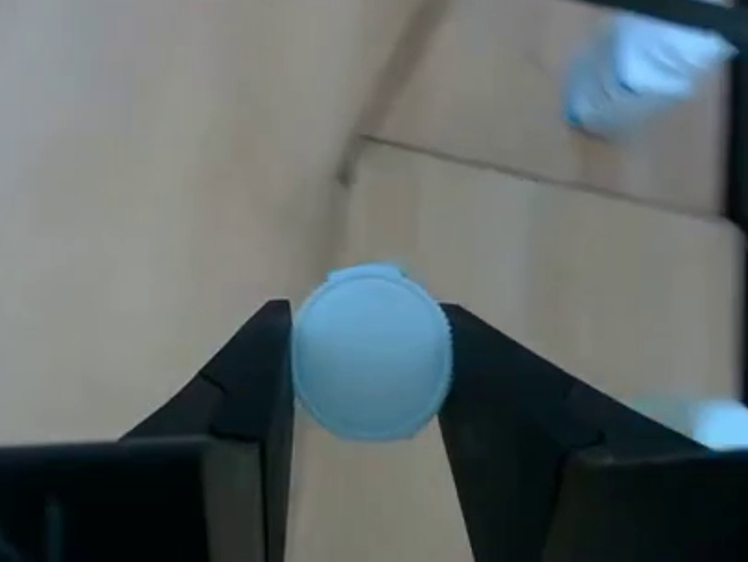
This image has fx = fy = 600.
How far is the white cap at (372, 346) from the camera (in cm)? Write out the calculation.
Actual size: about 2.8 cm
Edge pixels: (372, 264), (372, 439)
Apparent size = 439 - 264 = 175 px
Depth = focal length * actual size / apparent size = 600 * 2.8 / 175 = 9.6 cm
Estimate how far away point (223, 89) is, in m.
0.332
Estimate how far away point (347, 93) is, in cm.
34.1
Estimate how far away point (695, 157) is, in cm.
36.3
